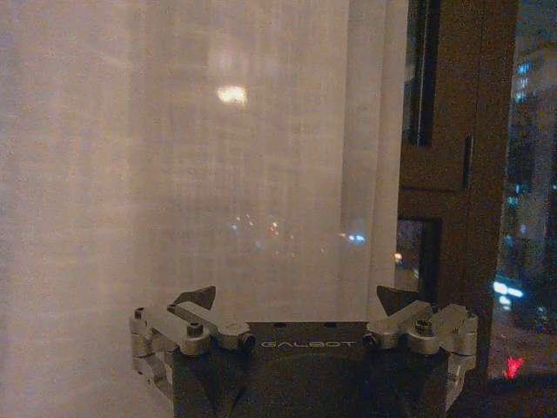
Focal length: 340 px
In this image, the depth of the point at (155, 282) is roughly 0.378 m.
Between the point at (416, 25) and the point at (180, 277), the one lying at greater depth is the point at (416, 25).
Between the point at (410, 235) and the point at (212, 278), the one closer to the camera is the point at (212, 278).
